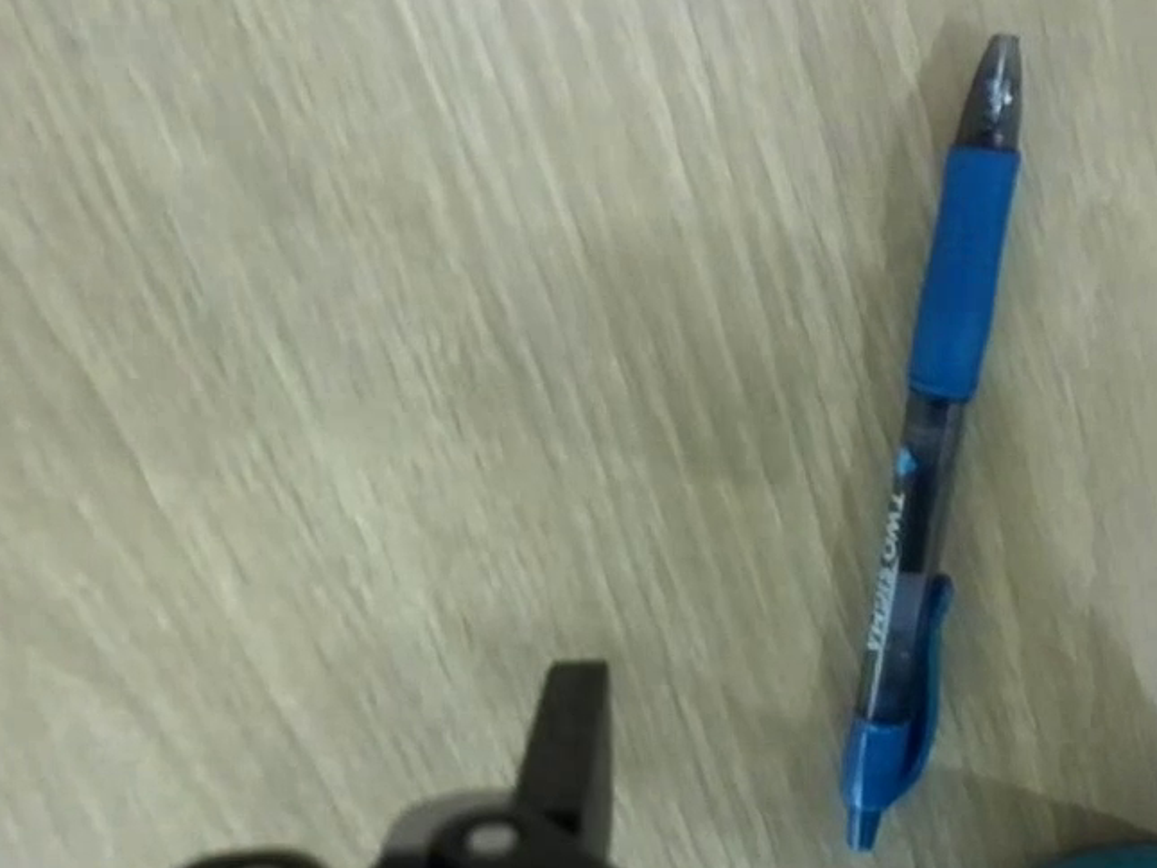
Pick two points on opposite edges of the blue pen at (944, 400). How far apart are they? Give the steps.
Actual size ~ 13.5 cm
Opposite edges: (872, 845), (1005, 35)
Size in pixels = sqrt((1005 - 872)**2 + (845 - 35)**2) = 821 px
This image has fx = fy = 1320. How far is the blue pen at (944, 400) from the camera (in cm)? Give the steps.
Depth = focal length * actual size / size in pixels = 1320 * 13.5 / 821 = 21.7 cm
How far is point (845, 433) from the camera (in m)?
0.214
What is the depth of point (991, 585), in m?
0.225
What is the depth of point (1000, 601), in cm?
22.6
